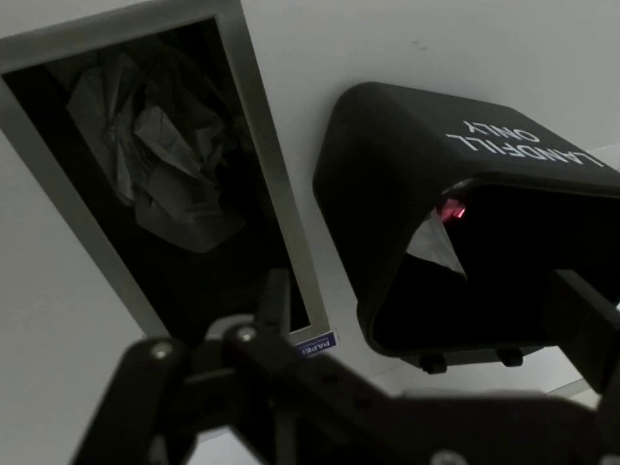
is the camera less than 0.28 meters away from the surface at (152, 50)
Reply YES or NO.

NO

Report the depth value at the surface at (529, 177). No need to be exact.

approx. 23 centimeters

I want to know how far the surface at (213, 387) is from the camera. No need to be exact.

approx. 11 centimeters

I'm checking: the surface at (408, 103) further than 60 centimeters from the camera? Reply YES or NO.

NO

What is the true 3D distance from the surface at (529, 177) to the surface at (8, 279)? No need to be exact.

approx. 37 centimeters

